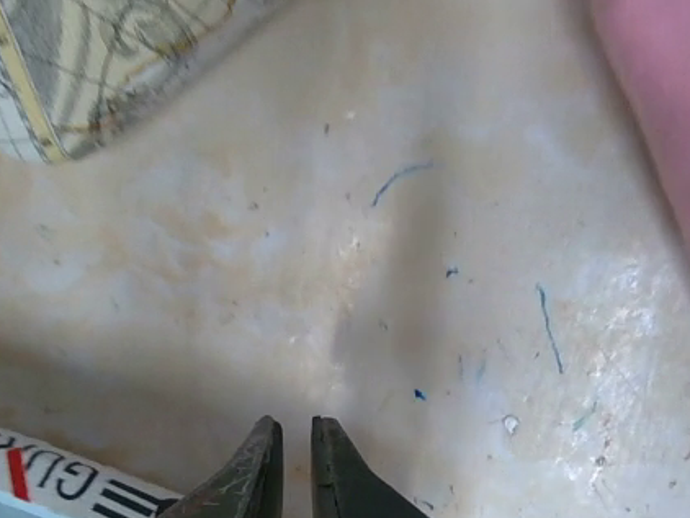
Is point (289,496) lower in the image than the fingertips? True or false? true
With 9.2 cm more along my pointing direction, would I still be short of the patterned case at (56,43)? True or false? false
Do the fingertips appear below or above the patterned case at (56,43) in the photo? below
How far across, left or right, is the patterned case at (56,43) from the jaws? 0.054 m to the left
